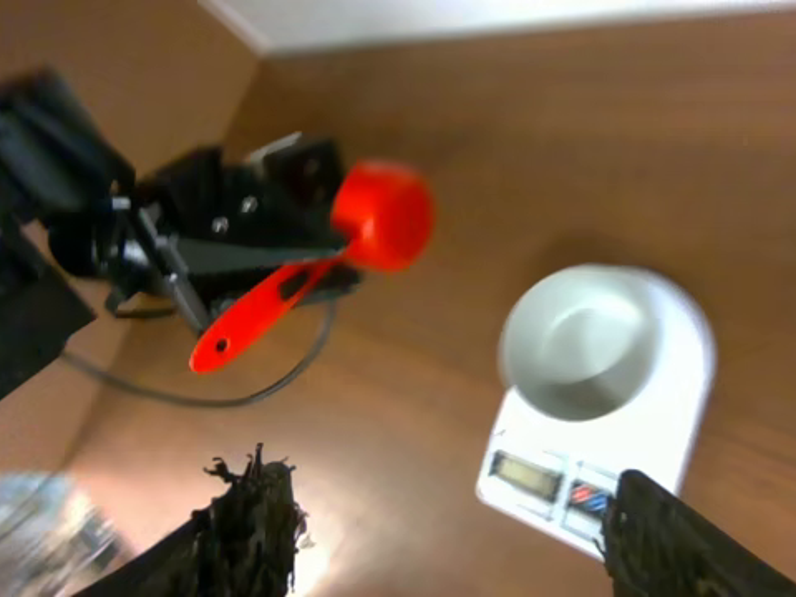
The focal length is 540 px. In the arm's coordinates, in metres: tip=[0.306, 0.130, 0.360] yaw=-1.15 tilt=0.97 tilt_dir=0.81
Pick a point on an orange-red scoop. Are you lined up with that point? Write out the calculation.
Orange-red scoop: pixel (383, 204)
Where the gripper would land, going straight down: (701, 537)
Offset right in the picture ≈ -0.098 m
Offset up in the picture ≈ 0.152 m
Picture right, in the arm's axes = (cos(yaw), sin(yaw)) = (cos(-1.15), sin(-1.15)) = (0.408, -0.913)
Picture up, in the arm's axes = (-sin(yaw), cos(yaw)) = (0.913, 0.408)
Move = offset right × picture right + offset up × picture up = -0.098 × (0.408, -0.913) + 0.152 × (0.913, 0.408) = (0.099, 0.151) m
Goal = tip + move = (0.306, 0.130) + (0.099, 0.151) = (0.405, 0.281) m
Length of the move = √(0.099² + 0.151²) = 0.181 m
Lined up (within 0.02 m)? 0.181 ≥ 0.02, so no
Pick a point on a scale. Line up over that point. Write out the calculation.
Scale: pixel (556, 461)
Where the gripper would land, going straight down: (701, 537)
Offset right in the picture ≈ -0.100 m
Offset up in the picture ≈ 0.057 m
Picture right, in the arm's axes = (cos(yaw), sin(yaw)) = (cos(-1.15), sin(-1.15)) = (0.408, -0.913)
Picture up, in the arm's axes = (-sin(yaw), cos(yaw)) = (0.913, 0.408)
Move = offset right × picture right + offset up × picture up = -0.100 × (0.408, -0.913) + 0.057 × (0.913, 0.408) = (0.011, 0.115) m
Goal = tip + move = (0.306, 0.130) + (0.011, 0.115) = (0.317, 0.245) m
Length of the move = √(0.011² + 0.115²) = 0.116 m
Lined up already (within 0.02 m)? 0.116 ≥ 0.02, so no
